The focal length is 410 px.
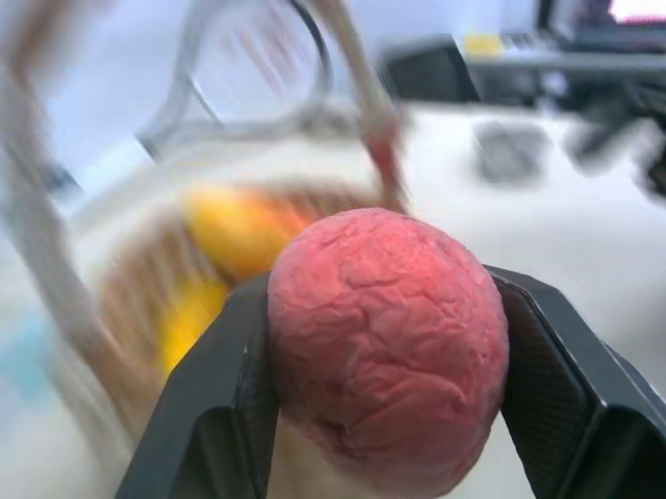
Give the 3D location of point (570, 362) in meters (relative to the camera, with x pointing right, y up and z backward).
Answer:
(0.035, -0.017, -0.061)

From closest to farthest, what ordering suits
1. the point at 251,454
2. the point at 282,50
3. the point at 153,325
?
the point at 251,454, the point at 153,325, the point at 282,50

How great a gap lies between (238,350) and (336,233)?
0.03 metres

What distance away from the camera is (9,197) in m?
0.14

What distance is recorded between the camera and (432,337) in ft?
0.21

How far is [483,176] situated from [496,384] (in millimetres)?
509

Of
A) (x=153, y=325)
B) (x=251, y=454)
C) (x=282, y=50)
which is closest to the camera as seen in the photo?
(x=251, y=454)

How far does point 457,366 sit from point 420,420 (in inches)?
0.41

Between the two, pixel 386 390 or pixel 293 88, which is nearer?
pixel 386 390

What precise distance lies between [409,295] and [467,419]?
2.2 cm

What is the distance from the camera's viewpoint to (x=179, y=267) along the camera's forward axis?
0.754ft

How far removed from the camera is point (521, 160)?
549mm

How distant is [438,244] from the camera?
0.08 meters

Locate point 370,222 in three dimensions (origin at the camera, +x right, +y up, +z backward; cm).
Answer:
(0.7, 0.6, -8.1)

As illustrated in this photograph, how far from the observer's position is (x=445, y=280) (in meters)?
0.07

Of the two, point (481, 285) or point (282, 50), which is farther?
point (282, 50)

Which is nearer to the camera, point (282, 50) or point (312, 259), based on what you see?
point (312, 259)

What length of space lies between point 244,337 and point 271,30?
0.76 meters

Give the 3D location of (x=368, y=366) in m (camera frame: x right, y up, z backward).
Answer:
(0.006, -0.019, -0.066)

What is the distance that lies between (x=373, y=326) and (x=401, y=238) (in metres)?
0.02

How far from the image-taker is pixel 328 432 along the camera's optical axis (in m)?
0.07

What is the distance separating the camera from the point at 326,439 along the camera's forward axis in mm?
72

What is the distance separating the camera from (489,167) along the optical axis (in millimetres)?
547
